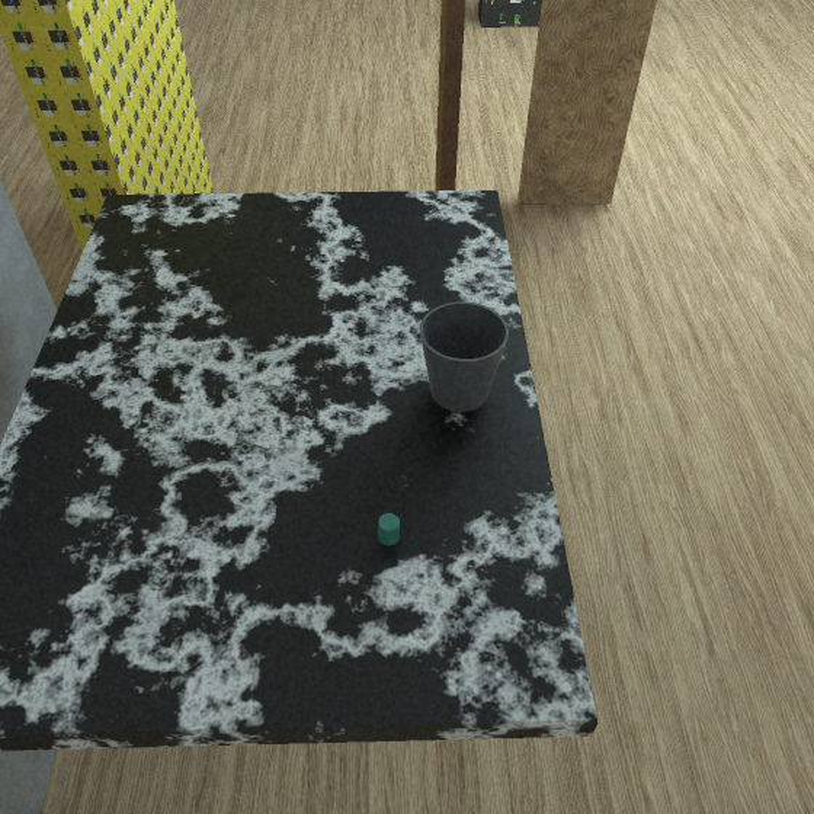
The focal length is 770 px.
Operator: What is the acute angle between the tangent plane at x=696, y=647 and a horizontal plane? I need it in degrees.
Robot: 0 deg
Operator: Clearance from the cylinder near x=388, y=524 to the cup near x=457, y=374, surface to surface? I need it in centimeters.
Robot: 14.5 centimetres
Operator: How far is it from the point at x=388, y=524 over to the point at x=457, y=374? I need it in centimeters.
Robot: 15.8 centimetres
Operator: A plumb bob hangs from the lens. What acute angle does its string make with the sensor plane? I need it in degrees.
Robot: 48 deg
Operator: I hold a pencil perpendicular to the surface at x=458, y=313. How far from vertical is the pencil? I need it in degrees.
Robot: 81 deg
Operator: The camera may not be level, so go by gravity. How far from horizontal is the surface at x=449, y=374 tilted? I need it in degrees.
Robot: 81 deg
